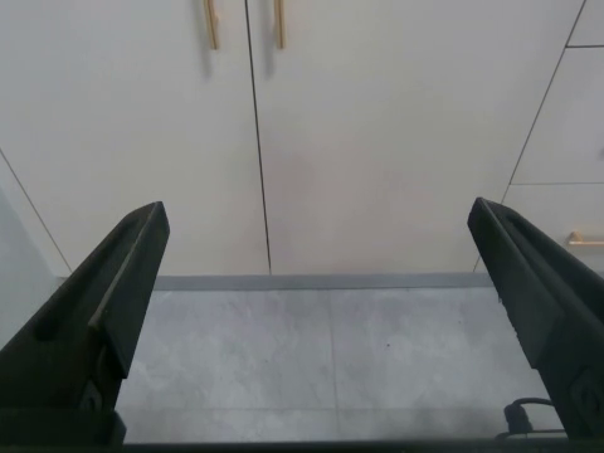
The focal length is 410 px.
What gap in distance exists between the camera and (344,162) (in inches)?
26.19

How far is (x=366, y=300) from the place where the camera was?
94.7 centimetres

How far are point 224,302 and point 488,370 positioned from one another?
0.582 m

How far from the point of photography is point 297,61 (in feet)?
1.791

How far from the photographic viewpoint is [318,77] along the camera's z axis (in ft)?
1.845

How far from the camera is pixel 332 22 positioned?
513 millimetres

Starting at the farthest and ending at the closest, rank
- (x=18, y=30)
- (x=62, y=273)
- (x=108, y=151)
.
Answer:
(x=62, y=273) → (x=108, y=151) → (x=18, y=30)

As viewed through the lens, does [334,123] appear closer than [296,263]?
Yes

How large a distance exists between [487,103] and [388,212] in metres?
0.240

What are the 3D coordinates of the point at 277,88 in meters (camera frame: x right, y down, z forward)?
(-0.035, -0.192, 0.571)

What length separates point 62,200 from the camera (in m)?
0.686

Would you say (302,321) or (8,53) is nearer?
(8,53)

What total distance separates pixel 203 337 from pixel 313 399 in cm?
27.2

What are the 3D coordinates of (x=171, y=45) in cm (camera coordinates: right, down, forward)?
(-16.9, -23.4, 52.3)

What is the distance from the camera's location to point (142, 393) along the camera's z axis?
78.9 centimetres

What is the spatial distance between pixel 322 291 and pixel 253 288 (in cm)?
16.3

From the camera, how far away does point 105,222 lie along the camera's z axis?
28.61 inches

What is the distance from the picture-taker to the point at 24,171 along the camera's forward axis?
2.102 feet

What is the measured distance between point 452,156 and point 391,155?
0.099 meters

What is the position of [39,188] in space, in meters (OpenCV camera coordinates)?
(-0.439, -0.064, 0.664)

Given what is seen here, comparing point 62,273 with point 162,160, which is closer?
point 162,160

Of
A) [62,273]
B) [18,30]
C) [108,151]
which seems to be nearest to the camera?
[18,30]

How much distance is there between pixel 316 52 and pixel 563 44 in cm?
32.8
